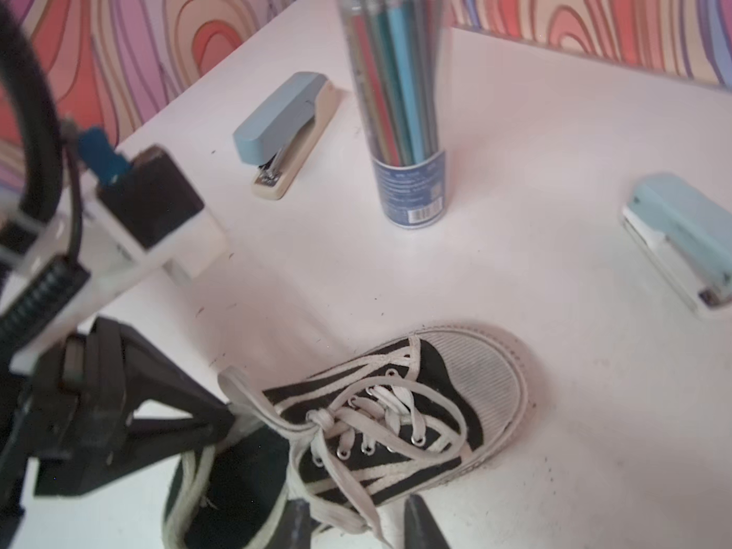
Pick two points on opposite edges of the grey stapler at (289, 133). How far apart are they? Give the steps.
Real size ≈ 7.1 cm
Edge pixels: (253, 111), (312, 148)
Apparent size = √((312 - 253)² + (148 - 111)²) = 70 px
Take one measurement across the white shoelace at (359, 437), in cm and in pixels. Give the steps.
Real size ≈ 11.0 cm
Edge pixels: (287, 484), (435, 390)
Apparent size = √((435 - 287)² + (484 - 390)²) = 175 px
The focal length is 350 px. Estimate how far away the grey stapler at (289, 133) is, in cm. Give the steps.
Depth = focal length · real size / apparent size = 350 · 7.1 / 70 = 35.5 cm
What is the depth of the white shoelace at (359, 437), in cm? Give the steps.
Depth = focal length · real size / apparent size = 350 · 11.0 / 175 = 22.0 cm
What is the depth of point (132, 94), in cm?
55.1
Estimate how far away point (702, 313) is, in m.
0.254
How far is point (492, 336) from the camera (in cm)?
27.6
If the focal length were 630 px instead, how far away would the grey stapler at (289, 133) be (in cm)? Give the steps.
Depth = focal length · real size / apparent size = 630 · 7.1 / 70 = 63.9 cm
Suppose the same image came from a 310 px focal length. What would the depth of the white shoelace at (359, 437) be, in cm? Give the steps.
Depth = focal length · real size / apparent size = 310 · 11.0 / 175 = 19.5 cm
